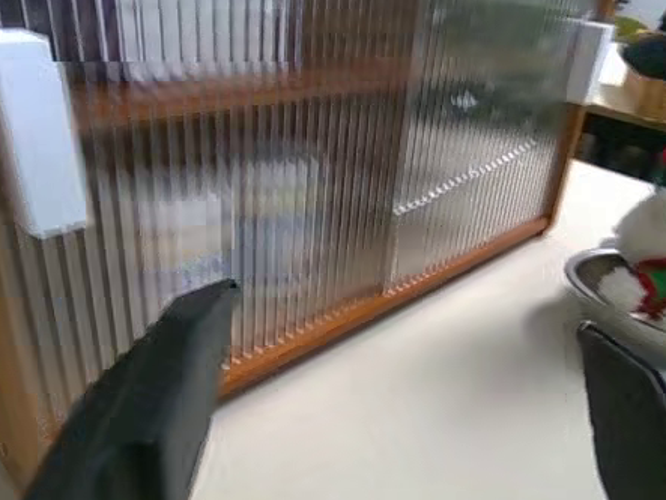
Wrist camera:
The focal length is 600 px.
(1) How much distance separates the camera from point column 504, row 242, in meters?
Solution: Roughly 0.488 m.
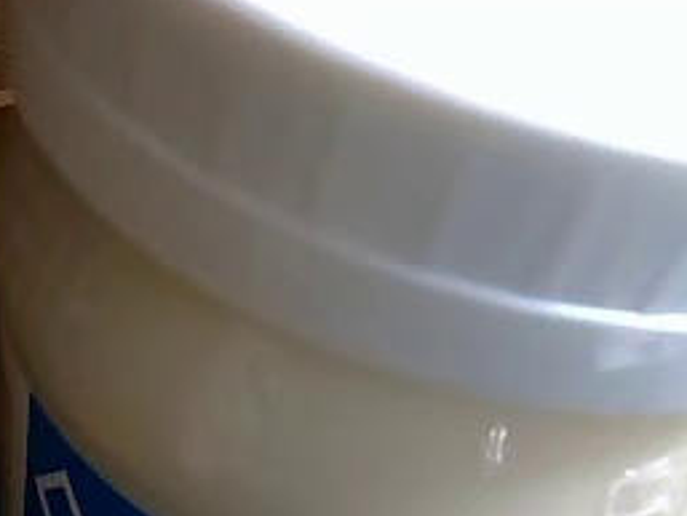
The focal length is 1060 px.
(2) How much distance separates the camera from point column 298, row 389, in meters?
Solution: Roughly 0.055 m.
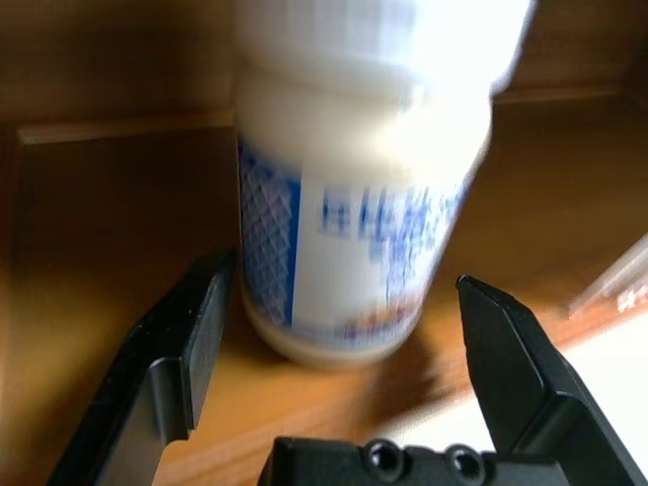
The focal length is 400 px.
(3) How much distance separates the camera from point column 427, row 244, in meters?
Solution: Roughly 0.089 m.
